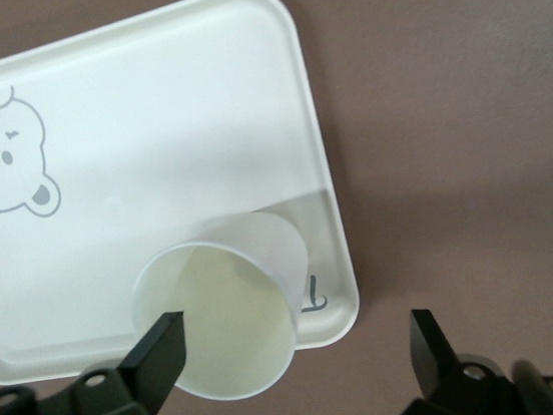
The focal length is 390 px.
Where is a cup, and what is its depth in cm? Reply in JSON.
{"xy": [234, 279], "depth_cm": 24.7}
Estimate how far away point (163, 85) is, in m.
0.24
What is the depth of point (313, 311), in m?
0.25
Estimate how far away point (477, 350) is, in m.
0.24
